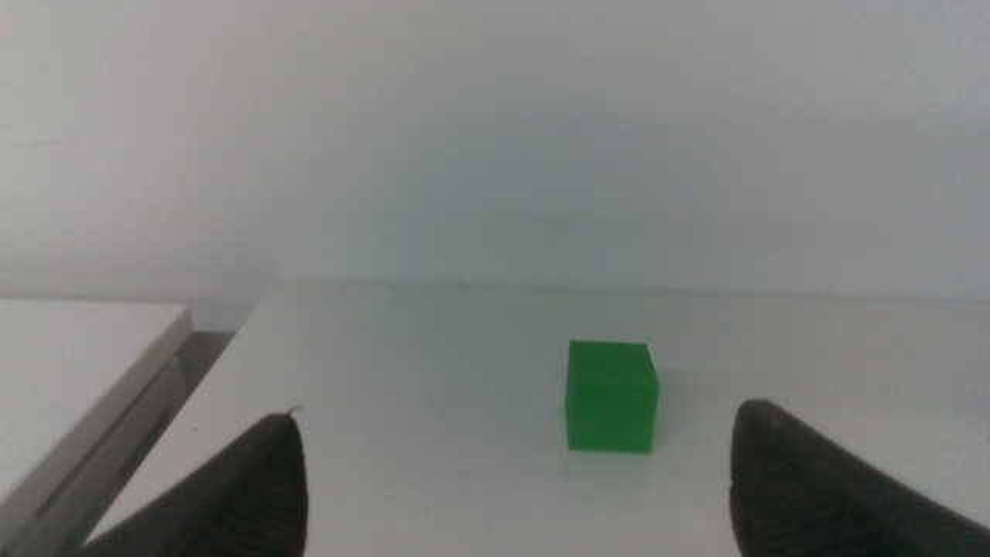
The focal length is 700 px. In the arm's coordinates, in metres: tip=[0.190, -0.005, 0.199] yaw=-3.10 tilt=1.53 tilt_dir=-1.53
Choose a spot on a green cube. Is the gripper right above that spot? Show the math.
Green cube: pixel (613, 384)
Spot straight below the gripper: below the picture
Offset right in the picture ≈ 0.074 m
Offset up in the picture ≈ 0.257 m
Picture right, in the arm's axes = (cos(yaw), sin(yaw)) = (cos(-3.10), sin(-3.10)) = (-0.999, -0.042)
Picture up, in the arm's axes = (-sin(yaw), cos(yaw)) = (0.042, -0.999)
Move = offset right × picture right + offset up × picture up = 0.074 × (-0.999, -0.042) + 0.257 × (0.042, -0.999) = (-0.063, -0.260) m
New position = tip + move = (0.190, -0.005) + (-0.063, -0.260) = (0.127, -0.265) m
Distance to move = √((-0.063)² + (-0.260)²) = 0.268 m
Lined up (within 0.02 m)? 0.268 ≥ 0.02, so no
